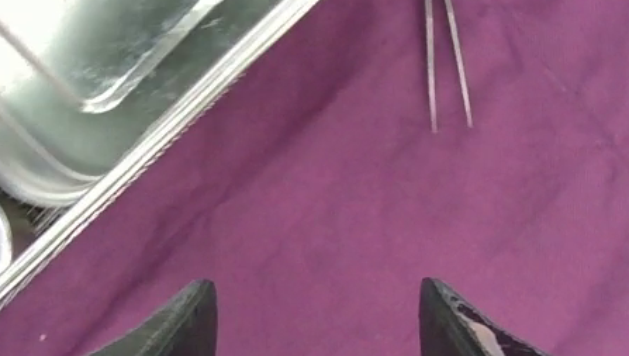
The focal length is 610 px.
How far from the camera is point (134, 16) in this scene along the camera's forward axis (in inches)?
10.77

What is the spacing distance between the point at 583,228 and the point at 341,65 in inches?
5.57

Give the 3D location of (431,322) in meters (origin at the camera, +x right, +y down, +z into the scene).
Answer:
(0.026, 0.032, 0.132)

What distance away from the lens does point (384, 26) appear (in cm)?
28.6

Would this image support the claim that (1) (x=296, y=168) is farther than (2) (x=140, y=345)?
Yes

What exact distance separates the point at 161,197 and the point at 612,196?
21.6 cm

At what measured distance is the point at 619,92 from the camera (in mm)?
293

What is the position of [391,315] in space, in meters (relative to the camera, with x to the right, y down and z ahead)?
(0.037, 0.066, 0.288)

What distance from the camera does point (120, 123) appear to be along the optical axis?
0.274 meters

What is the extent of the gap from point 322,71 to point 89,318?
15.7 cm

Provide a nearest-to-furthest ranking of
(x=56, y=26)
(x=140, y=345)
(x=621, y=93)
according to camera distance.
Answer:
(x=140, y=345) < (x=56, y=26) < (x=621, y=93)

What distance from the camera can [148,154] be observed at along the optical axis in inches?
8.53

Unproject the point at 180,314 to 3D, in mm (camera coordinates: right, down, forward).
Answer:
(-26, 26, 116)

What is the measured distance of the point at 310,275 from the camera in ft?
0.934

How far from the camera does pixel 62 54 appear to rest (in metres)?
0.272

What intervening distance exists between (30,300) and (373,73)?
0.189 meters

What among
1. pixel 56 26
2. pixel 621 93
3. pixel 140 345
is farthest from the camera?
pixel 621 93

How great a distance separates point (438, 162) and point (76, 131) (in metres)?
0.165

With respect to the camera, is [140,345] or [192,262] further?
[192,262]

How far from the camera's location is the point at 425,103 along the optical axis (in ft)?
0.942

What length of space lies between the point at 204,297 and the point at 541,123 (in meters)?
0.212

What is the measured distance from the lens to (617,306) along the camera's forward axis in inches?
11.59
